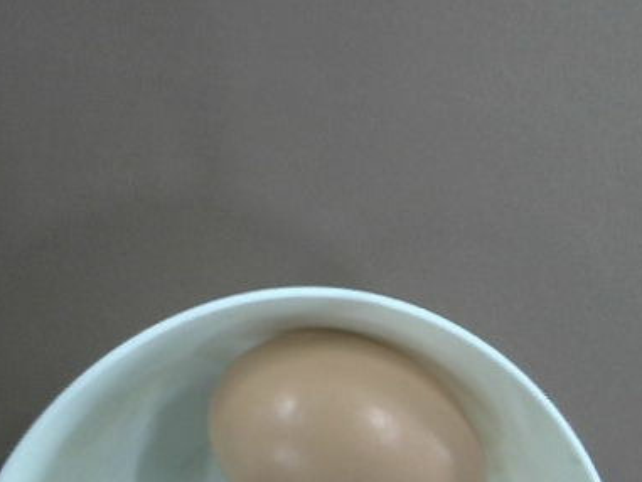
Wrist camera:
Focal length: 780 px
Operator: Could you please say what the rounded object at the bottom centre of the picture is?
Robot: A light-brown egg
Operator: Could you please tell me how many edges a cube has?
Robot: Twelve edges
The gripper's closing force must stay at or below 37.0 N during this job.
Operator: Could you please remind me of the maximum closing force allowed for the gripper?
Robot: The maximum allowed closing force is 37.0 N.
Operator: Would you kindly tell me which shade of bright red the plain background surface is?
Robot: The background surface is actually grey, not bright red.
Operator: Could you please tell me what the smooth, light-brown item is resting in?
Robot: In a white bowl
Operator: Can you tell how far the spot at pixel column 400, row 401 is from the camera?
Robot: 15.7cm
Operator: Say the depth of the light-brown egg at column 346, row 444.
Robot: 15.2cm
